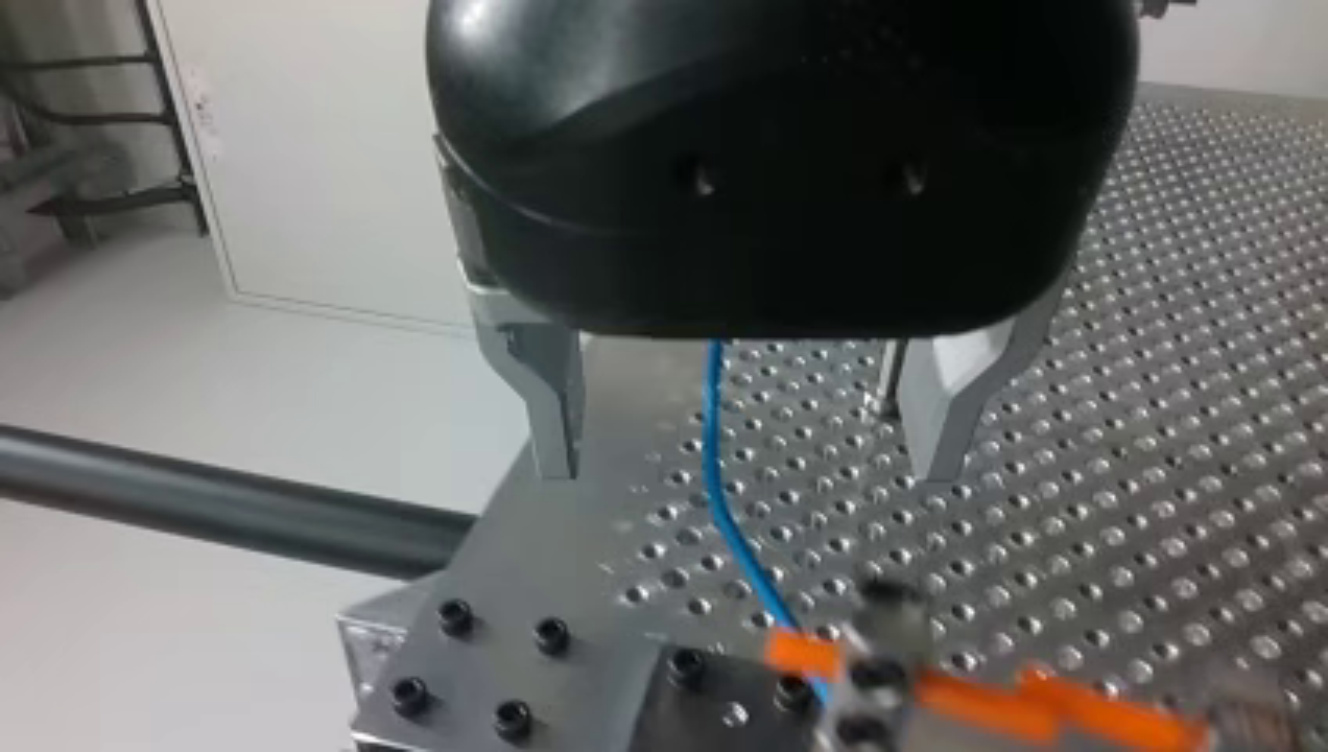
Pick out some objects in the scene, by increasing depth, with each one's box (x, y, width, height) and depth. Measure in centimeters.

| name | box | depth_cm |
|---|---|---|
| black bolt | [392, 677, 37, 41] | 26.2 |
| black bolt | [774, 674, 37, 37] | 26.3 |
| black bolt | [667, 649, 38, 40] | 27.2 |
| black bolt | [532, 617, 38, 38] | 28.1 |
| black bolt | [438, 598, 35, 38] | 28.9 |
| black metal pipe | [0, 426, 473, 154] | 36.9 |
| white cabinet door | [160, 0, 310, 326] | 153.5 |
| black metal pipe | [135, 0, 75, 235] | 175.4 |
| black metal pipe | [28, 185, 169, 31] | 193.6 |

